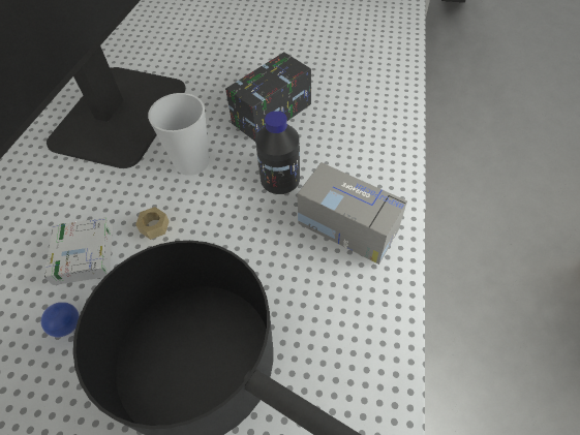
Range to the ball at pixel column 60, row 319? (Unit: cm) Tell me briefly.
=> Roughly 57.6 centimeters.
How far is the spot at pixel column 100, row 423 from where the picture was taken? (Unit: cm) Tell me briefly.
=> About 54.6 centimeters from the camera.
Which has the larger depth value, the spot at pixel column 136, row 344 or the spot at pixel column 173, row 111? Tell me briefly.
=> The more distant is the spot at pixel column 173, row 111.
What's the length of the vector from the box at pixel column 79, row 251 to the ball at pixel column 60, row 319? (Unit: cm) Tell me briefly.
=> Somewhere around 10.2 centimeters.
